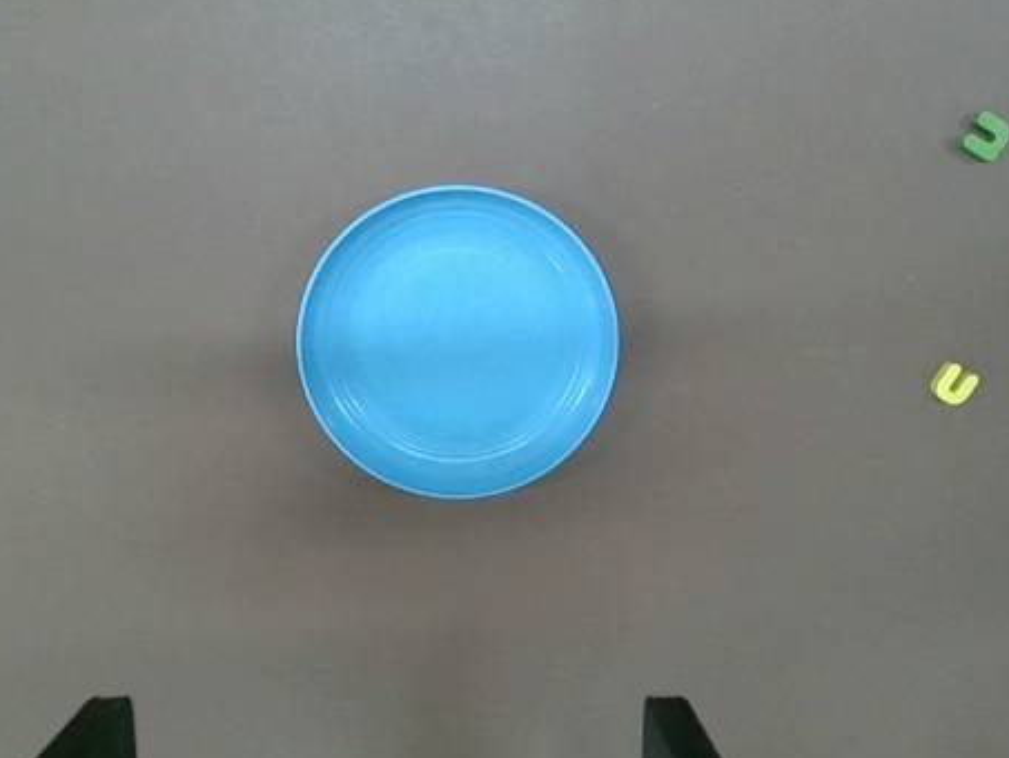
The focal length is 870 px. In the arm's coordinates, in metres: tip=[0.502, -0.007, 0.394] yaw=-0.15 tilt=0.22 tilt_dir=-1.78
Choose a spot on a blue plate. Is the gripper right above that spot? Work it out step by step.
Blue plate: at (455, 333)
Going straight down, the gripper lands at: (436, 297)
Offset right in the image ≈ 0.011 m
Offset up in the image ≈ -0.023 m
Image right, in the arm's axes = (cos(yaw), sin(yaw)) = (cos(-0.15), sin(-0.15)) = (0.989, -0.149)
Image up, in the arm's axes = (-sin(yaw), cos(yaw)) = (0.149, 0.989)
Move = offset right × image right + offset up × image up = 0.011 × (0.989, -0.149) + (-0.023) × (0.149, 0.989) = (0.007, -0.024) m
Goal = tip + move = (0.502, -0.007) + (0.007, -0.024) = (0.509, -0.031) m
Length of the move = √(0.007² + (-0.024)²) = 0.025 m
Lined up (within 0.02 m)? 0.025 ≥ 0.02, so no
